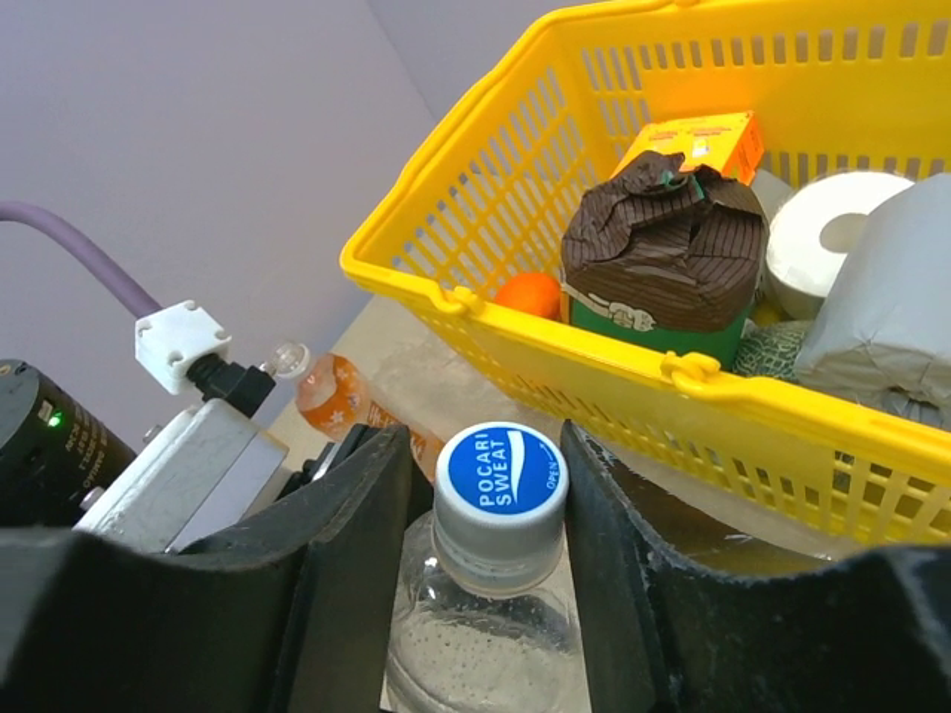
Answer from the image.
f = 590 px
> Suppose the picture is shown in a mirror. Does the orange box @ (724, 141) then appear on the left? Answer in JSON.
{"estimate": "yes"}
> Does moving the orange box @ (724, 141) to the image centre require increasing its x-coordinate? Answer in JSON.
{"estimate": "no"}
